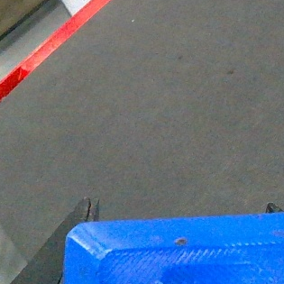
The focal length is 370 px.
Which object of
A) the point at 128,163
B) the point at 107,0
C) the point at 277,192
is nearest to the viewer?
the point at 277,192

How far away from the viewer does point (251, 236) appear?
0.204ft

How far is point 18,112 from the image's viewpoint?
20.01 inches

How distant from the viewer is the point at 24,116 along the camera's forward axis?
1.630 ft

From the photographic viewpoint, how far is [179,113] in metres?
0.371

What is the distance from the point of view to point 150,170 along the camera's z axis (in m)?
0.344

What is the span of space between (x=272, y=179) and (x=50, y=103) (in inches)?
12.23

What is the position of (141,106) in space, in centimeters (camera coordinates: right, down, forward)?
(-0.1, -4.0, 40.1)

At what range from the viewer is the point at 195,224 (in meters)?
0.066

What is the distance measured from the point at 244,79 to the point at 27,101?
307 mm

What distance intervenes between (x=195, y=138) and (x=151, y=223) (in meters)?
0.282

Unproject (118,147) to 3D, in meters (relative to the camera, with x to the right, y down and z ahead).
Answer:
(-0.025, 0.005, 0.380)

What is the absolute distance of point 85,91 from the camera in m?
0.464

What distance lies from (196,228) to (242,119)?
286mm

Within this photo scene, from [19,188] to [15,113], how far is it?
134 mm

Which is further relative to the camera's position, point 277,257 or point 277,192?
point 277,192

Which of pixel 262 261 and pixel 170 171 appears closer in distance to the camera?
pixel 262 261

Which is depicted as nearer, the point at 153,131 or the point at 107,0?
the point at 153,131

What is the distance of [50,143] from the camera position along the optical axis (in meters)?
0.437

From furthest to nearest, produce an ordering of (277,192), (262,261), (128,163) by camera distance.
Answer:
1. (128,163)
2. (277,192)
3. (262,261)

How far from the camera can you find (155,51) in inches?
17.86

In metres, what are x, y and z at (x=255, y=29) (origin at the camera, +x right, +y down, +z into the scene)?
(0.130, -0.129, 0.402)

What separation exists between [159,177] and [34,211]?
5.79 inches
